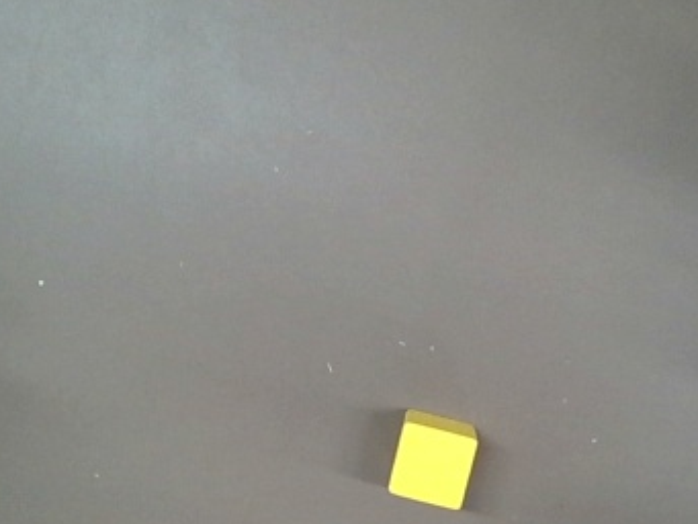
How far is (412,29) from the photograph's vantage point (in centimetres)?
55.0

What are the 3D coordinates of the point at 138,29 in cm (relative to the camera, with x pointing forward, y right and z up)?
(57.3, -14.5, 15.9)

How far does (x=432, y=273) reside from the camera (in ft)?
1.805

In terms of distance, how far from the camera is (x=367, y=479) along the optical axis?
0.557 m

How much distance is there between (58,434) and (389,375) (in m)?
0.251

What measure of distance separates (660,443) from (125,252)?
40.0cm

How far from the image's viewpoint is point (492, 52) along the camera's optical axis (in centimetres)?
54.4

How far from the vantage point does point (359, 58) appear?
554mm

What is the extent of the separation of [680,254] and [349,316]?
230 mm

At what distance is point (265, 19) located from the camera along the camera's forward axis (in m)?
0.562

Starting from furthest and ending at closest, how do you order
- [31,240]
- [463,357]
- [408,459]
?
[31,240], [463,357], [408,459]

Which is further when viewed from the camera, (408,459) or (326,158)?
(326,158)

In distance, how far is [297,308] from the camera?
0.562m

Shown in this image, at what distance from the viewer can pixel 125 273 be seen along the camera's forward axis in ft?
1.890

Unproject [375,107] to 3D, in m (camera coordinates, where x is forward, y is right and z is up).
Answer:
(0.553, 0.019, 0.104)

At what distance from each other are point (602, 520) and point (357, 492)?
176mm

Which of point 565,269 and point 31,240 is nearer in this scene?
point 565,269

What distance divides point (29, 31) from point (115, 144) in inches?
3.89

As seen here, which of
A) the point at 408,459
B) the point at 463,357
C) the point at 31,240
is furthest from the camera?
the point at 31,240

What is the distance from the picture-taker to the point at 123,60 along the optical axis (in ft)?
1.884

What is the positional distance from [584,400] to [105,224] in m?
0.360

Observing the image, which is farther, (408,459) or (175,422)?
(175,422)

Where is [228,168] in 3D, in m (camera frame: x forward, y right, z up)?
(0.566, -0.084, 0.064)
